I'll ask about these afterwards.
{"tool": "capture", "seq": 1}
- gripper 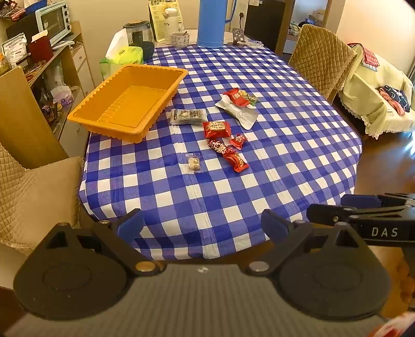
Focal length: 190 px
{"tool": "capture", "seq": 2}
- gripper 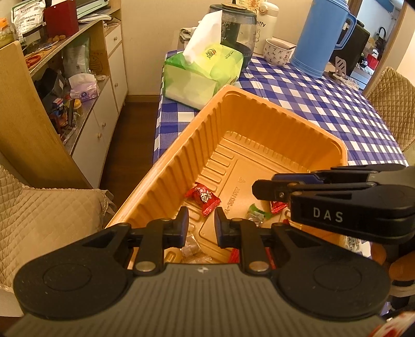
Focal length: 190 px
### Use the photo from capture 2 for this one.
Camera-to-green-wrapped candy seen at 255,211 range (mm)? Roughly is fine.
215

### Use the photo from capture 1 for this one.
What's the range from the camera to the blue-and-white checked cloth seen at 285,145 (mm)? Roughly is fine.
429

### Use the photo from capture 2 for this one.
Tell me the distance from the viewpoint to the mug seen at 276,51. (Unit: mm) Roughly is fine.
462

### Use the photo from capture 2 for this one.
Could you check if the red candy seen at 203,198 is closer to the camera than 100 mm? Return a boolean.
false

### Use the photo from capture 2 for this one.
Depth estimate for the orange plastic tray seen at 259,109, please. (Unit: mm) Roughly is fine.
267

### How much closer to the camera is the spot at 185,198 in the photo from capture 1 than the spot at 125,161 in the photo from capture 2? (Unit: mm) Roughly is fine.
755

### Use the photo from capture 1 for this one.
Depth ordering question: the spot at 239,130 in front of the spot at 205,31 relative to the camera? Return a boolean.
true

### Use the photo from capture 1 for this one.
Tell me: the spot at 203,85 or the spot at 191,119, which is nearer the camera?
spot at 191,119

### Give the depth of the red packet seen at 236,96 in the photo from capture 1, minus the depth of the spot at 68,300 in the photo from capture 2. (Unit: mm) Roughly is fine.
454

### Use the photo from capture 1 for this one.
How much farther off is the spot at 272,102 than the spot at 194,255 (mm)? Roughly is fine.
237

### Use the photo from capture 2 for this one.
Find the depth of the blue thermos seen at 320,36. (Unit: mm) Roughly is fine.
421

